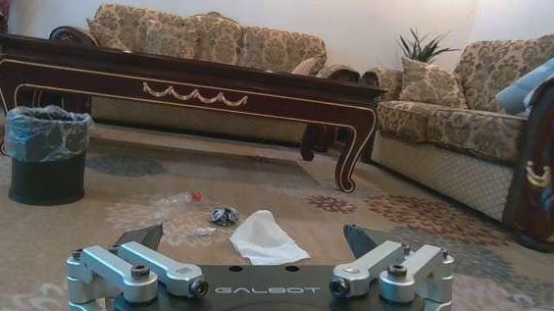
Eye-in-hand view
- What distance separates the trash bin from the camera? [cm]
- 112.3 centimetres
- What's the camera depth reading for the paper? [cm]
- 107.4 centimetres
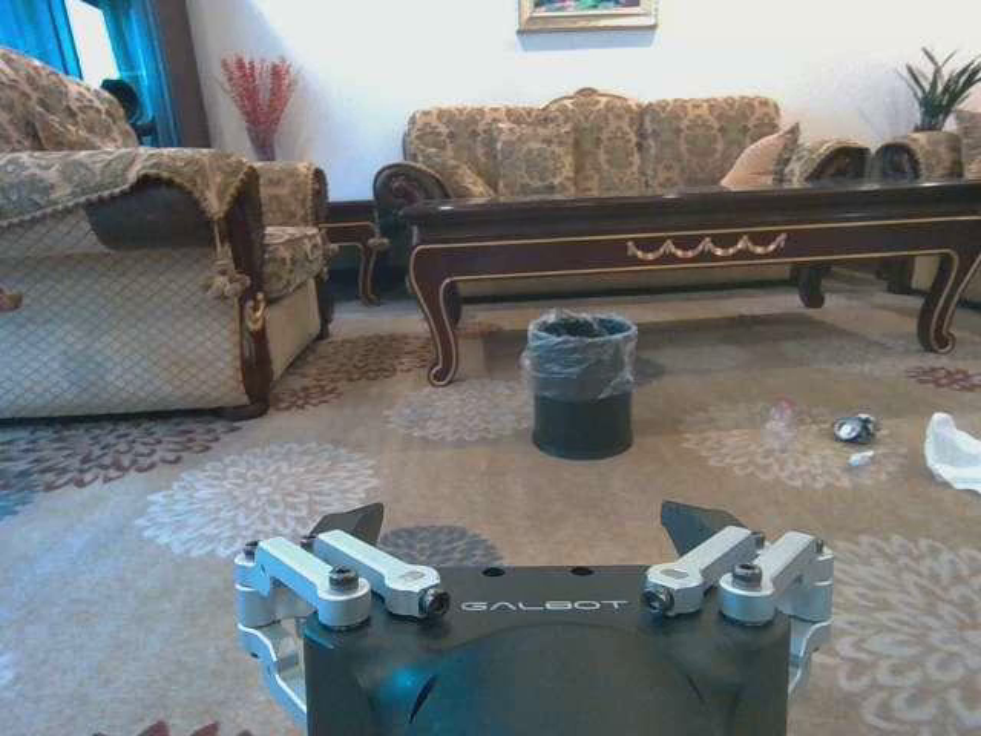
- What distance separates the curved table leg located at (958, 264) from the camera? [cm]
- 175.9 centimetres
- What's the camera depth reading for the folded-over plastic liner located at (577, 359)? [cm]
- 121.1 centimetres
